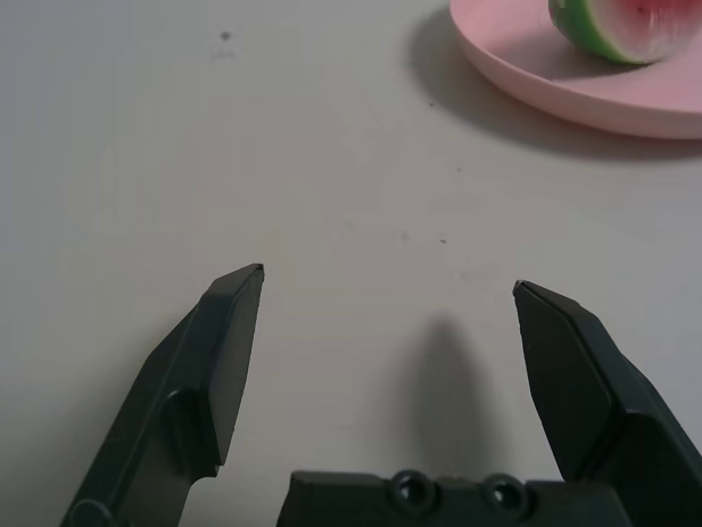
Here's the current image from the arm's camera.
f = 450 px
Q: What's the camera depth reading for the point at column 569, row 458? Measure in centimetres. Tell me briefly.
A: Estimated at 9.3 cm.
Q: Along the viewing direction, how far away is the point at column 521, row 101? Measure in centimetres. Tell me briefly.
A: Roughly 21.9 cm from the viewpoint.
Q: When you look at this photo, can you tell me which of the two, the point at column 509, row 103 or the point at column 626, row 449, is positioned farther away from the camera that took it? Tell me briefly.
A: The point at column 509, row 103 is further.
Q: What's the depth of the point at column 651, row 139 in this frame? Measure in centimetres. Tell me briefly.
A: It's roughly 19.6 cm from the lens.
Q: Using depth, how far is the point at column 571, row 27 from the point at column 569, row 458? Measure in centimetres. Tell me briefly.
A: Just about 20.8 cm.
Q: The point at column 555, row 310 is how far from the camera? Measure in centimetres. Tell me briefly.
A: Close to 10.4 cm.
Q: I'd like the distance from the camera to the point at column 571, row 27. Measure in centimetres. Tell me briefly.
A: The point at column 571, row 27 sits about 21.7 cm away.
